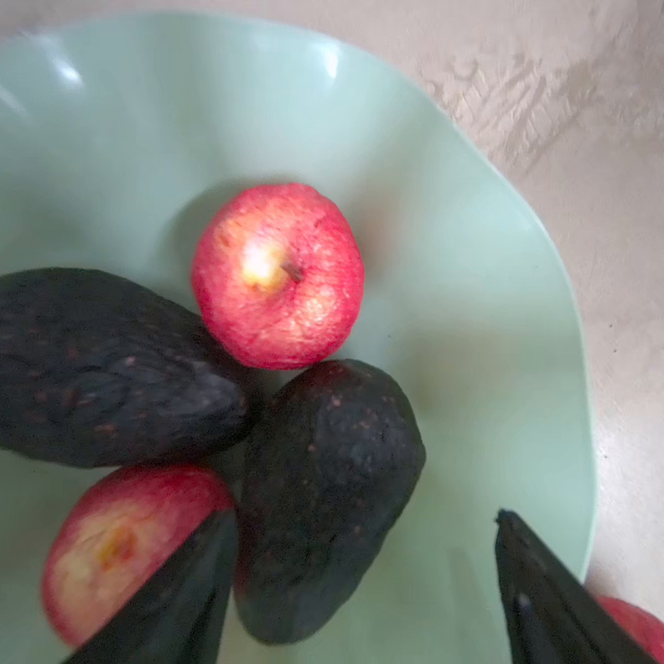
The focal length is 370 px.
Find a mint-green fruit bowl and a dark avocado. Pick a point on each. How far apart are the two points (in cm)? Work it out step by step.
Mint-green fruit bowl: at (76, 150), depth ≈ 12.1 cm
Dark avocado: at (334, 462), depth ≈ 10.3 cm
Difference across the image ≈ 12.3 cm
Depth difference = 12.1 − 10.3 = 1.8 cm
Total distance = √(difference across the image² + depth difference²) = √(12.3² + 1.8²) = 12.4 cm
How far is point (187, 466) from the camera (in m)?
0.122
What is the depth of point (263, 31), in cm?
10.6
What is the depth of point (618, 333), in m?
0.172
